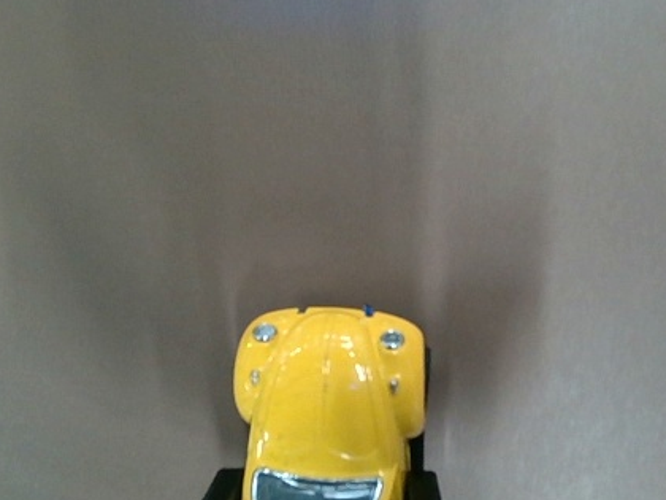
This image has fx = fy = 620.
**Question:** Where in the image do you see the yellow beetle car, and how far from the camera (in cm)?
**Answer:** (327, 494), 12.9 cm

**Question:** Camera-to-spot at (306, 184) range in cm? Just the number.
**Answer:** 15.0

